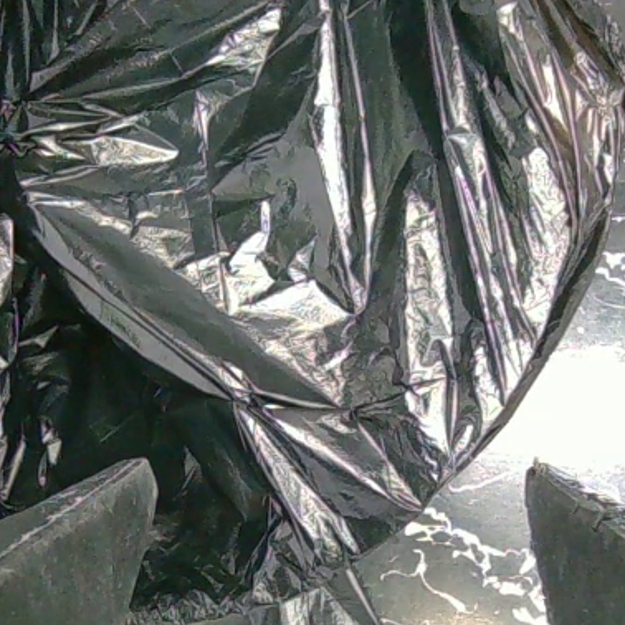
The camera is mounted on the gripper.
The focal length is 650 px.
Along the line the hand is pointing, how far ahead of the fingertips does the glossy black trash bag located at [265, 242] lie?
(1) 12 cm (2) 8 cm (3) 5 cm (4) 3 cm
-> (2)
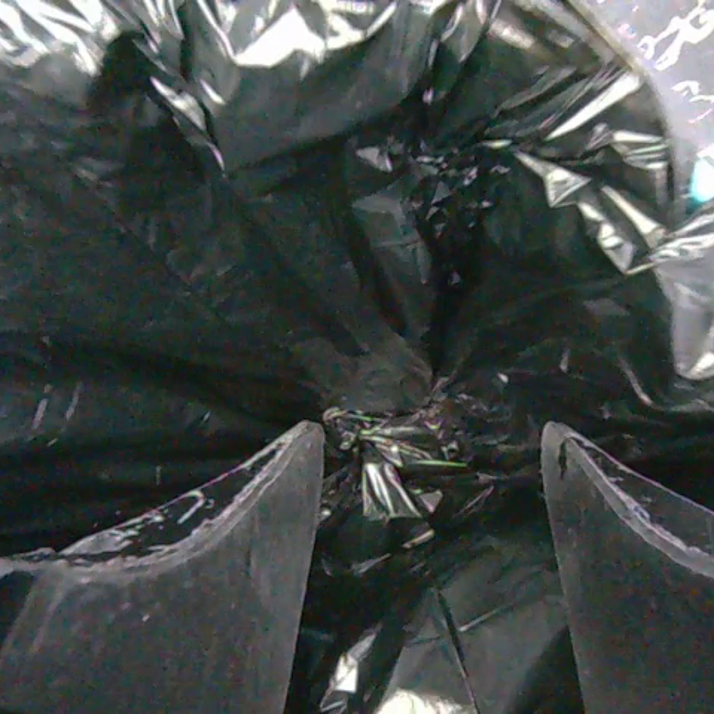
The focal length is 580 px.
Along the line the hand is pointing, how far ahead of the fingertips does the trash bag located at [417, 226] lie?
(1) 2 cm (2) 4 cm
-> (2)
